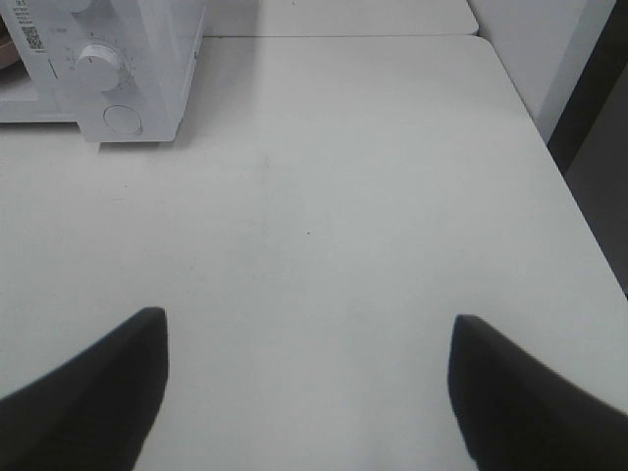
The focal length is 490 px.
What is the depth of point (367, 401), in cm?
33.8
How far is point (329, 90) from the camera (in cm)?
57.9
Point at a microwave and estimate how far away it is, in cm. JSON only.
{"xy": [105, 66], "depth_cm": 42.1}
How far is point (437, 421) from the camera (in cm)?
32.8
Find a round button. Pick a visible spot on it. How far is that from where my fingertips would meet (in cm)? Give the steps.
Where the fingertips would meet: pixel (315, 344), depth: about 12.0 cm
Round button: pixel (123, 120), depth: about 48.0 cm
Ahead = object depth - fingertip depth = 48.0 - 12.0 = 36.0 cm
Right of the fingertips: about -18.6 cm
Down from the fingertips: about -12.6 cm
Straight-line distance = sqrt(ahead^2 + right^2 + down^2) = sqrt(36.0^2 + (-18.6)^2 + (-12.6)^2) = 42.4 cm
